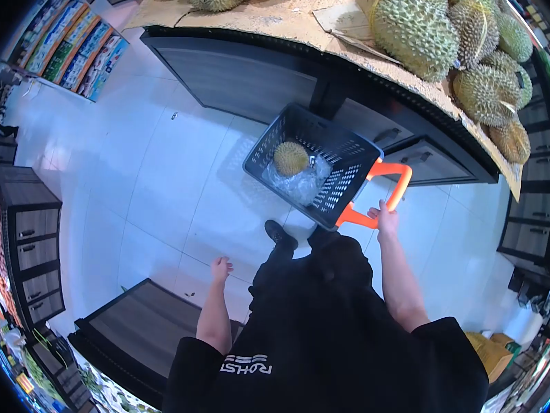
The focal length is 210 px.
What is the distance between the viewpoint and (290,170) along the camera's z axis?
1124mm

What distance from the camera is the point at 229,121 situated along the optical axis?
1305 mm

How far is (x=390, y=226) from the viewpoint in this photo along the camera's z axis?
0.480 m

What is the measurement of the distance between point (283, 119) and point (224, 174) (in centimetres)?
60.6

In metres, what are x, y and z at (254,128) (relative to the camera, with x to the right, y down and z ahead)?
(-0.138, -0.509, 1.316)

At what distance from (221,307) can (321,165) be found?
0.927 m

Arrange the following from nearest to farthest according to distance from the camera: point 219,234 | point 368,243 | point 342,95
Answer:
point 342,95 < point 368,243 < point 219,234

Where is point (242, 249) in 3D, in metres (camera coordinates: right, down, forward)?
(-0.211, 0.276, 1.344)

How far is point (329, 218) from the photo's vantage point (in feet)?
2.686

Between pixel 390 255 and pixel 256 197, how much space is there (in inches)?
39.19

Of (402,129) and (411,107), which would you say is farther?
(402,129)

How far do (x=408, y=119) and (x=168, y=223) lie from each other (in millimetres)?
1480

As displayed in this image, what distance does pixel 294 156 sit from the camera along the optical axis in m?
1.083

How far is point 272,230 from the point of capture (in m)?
1.291

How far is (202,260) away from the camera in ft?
4.432

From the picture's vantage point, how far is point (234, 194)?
134.5cm

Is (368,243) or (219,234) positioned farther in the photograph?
(219,234)

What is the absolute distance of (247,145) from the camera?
1352 mm

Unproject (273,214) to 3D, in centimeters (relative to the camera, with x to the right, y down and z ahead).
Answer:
(-1.0, 5.1, 132.7)

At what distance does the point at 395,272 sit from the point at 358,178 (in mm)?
473

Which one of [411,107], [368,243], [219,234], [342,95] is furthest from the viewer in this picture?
[219,234]

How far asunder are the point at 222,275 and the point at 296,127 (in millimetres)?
850
